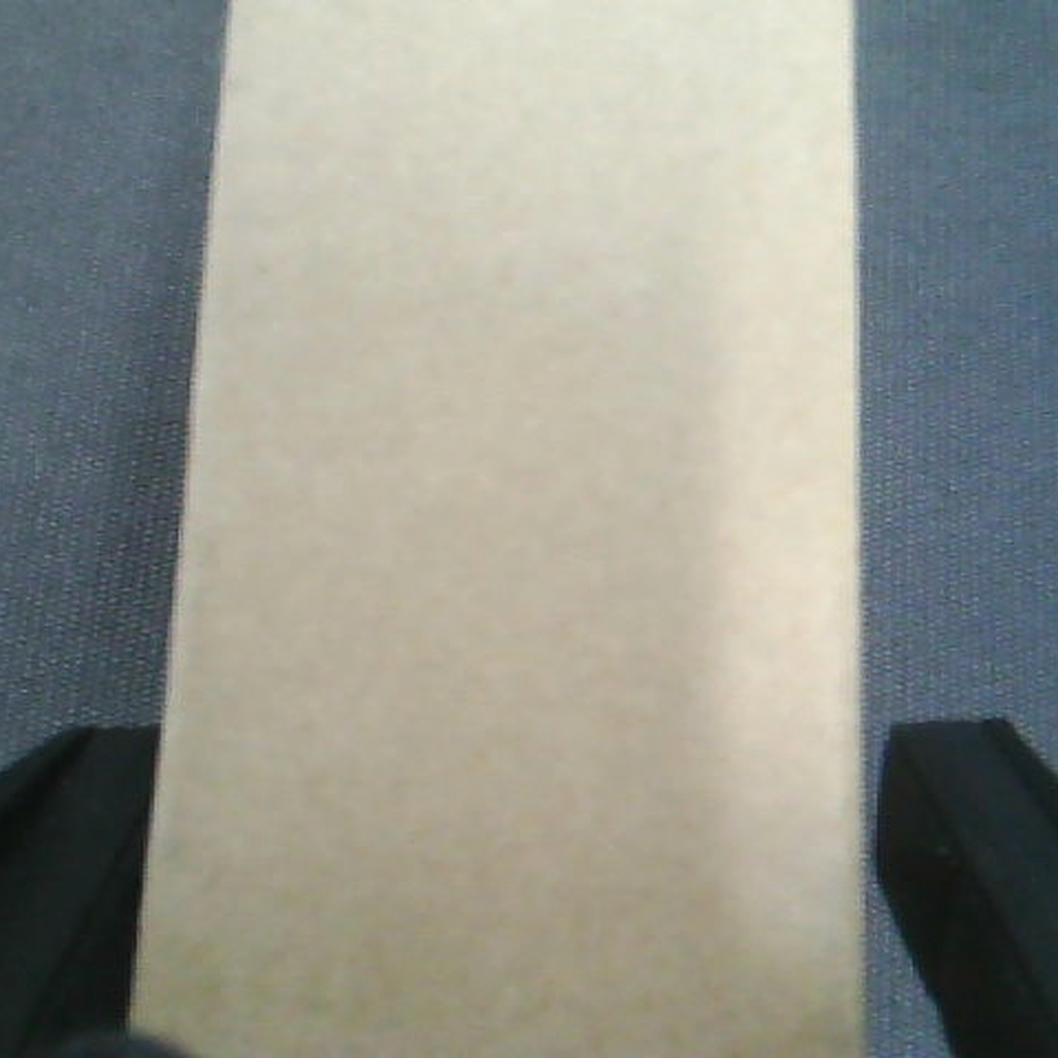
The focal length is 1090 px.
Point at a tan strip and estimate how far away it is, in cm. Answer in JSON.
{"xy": [508, 792], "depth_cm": 8.4}
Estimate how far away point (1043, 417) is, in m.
0.25
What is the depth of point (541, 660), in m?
0.09
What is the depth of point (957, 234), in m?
0.26
